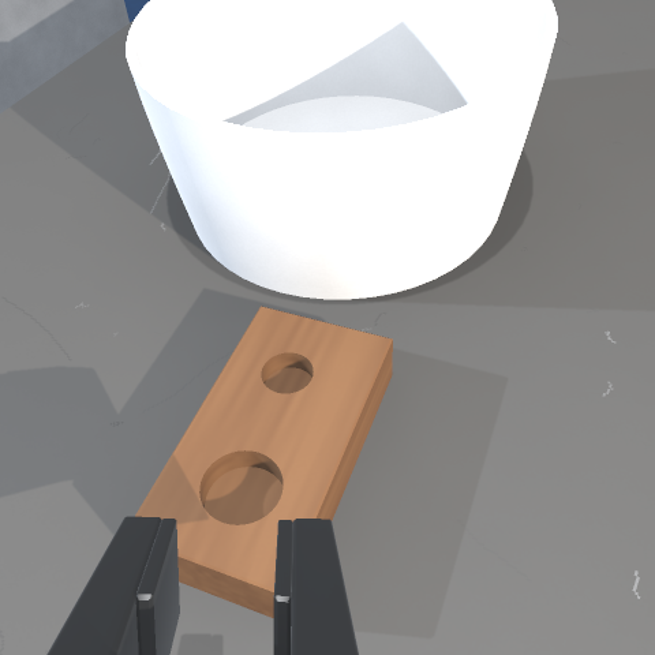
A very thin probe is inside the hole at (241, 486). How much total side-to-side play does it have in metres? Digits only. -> 0.017
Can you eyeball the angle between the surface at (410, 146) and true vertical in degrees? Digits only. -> 4
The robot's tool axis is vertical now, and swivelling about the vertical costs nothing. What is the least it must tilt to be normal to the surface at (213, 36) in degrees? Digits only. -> 83
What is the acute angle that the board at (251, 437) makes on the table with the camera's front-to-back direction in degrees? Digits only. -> 24
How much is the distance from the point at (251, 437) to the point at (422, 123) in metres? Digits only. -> 0.075
